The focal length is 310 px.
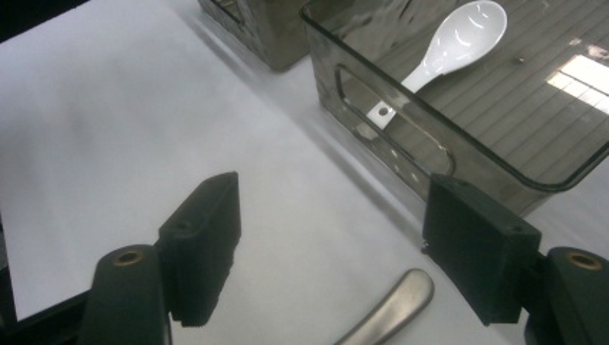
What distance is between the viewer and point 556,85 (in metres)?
0.211

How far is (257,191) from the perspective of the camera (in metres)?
0.212

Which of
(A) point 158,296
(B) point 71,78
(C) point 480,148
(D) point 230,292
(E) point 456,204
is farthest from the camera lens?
(B) point 71,78

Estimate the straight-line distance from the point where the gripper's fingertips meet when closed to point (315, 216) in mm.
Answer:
86

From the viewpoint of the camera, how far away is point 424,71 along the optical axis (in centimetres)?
21.6

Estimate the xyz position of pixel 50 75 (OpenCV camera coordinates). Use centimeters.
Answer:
(-25.8, -9.9, 31.6)

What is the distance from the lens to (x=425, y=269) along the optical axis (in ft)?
0.560

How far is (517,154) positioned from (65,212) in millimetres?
314

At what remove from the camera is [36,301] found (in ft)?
0.652

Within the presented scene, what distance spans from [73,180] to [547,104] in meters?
0.348

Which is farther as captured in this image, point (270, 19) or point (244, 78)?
point (244, 78)

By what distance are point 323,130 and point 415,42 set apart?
10.9 centimetres

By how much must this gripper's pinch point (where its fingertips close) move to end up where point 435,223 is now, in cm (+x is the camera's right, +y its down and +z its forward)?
(2.9, 0.8, -2.3)

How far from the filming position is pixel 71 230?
0.725 ft

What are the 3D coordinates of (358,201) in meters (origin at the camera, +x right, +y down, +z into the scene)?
(0.034, 0.019, 0.196)

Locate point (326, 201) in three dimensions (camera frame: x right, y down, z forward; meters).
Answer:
(0.014, 0.019, 0.200)

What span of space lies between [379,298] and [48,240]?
0.229 metres

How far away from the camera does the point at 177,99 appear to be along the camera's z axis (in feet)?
0.880

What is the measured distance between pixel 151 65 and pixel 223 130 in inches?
4.76

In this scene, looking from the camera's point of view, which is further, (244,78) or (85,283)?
(244,78)

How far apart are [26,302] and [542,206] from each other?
12.64 inches

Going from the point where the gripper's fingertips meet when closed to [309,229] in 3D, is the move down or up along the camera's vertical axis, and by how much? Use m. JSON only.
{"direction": "down", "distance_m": 0.029}

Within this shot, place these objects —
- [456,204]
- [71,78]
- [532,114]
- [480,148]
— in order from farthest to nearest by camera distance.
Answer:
[71,78] → [532,114] → [480,148] → [456,204]

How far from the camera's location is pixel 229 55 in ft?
0.935

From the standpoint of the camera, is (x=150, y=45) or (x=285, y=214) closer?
(x=285, y=214)

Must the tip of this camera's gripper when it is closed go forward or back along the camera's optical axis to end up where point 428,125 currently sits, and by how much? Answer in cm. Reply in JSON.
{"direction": "forward", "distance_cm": 2.3}

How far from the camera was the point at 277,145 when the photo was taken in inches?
8.96
